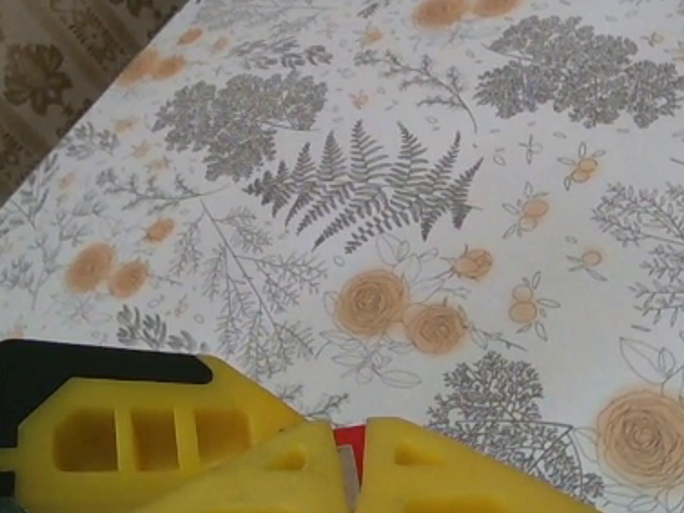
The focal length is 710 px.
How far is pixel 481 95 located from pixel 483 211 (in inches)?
3.57

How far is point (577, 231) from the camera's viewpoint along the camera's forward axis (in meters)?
0.354

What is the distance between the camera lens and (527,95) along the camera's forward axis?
41.8cm

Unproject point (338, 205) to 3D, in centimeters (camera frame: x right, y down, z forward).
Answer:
(-0.2, -3.1, 42.8)

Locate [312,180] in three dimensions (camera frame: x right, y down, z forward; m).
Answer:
(-0.018, -0.049, 0.449)

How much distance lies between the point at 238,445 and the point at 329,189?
12.28 inches

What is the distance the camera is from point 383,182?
42.4cm

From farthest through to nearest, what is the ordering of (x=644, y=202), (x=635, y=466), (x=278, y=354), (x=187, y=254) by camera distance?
(x=187, y=254) → (x=278, y=354) → (x=644, y=202) → (x=635, y=466)

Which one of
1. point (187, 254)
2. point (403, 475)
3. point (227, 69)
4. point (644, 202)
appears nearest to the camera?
point (403, 475)

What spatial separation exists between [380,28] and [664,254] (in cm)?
27.6

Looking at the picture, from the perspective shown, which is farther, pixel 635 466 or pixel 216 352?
pixel 216 352

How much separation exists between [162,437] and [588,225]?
278mm

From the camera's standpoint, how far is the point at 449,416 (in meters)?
0.327

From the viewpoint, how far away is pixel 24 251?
52.6 cm

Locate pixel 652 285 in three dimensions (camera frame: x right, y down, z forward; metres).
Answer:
(0.141, 0.013, 0.324)

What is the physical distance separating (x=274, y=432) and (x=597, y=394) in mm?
213

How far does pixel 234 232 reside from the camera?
1.474 feet

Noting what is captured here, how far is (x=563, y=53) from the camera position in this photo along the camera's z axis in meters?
0.425

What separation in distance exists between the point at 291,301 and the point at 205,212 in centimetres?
10.7

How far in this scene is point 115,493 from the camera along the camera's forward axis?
0.116m

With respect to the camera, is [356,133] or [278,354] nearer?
[278,354]

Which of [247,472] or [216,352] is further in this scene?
[216,352]

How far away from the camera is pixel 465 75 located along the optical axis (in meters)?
0.448
